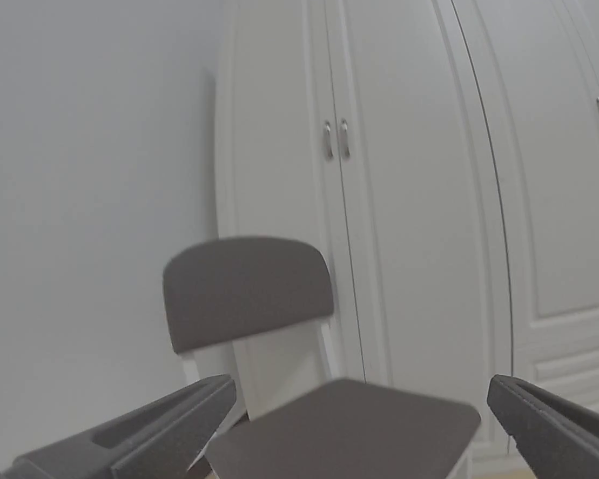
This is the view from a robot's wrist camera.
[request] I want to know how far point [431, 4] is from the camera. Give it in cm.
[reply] 62.1 centimetres.
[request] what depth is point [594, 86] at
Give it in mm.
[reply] 442 millimetres.
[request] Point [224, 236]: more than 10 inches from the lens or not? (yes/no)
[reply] Yes.
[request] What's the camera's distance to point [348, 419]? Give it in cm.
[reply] 45.4 centimetres.
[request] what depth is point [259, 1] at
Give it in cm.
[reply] 83.9 centimetres.
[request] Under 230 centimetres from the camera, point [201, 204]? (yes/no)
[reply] Yes.
